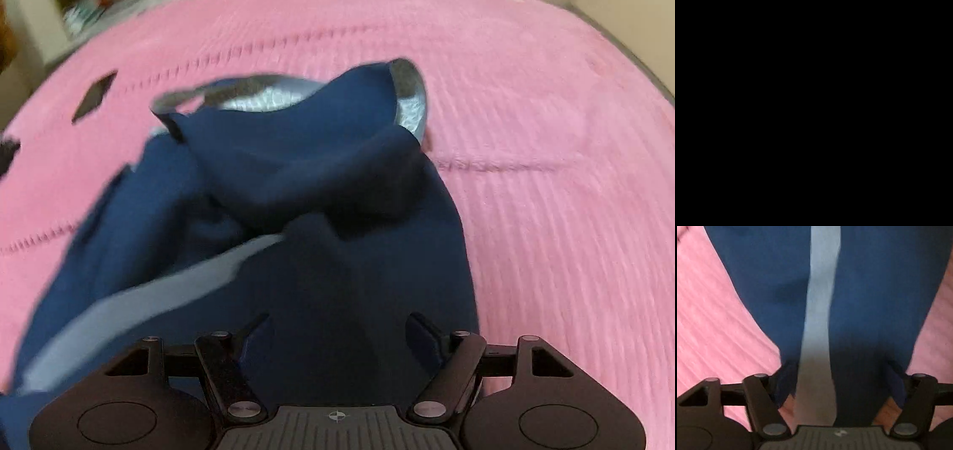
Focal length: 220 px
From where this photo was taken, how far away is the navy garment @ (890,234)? 17.7 cm
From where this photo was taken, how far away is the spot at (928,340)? 19.0 cm
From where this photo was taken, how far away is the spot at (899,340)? 18.1 cm
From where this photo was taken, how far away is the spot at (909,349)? 18.4 cm
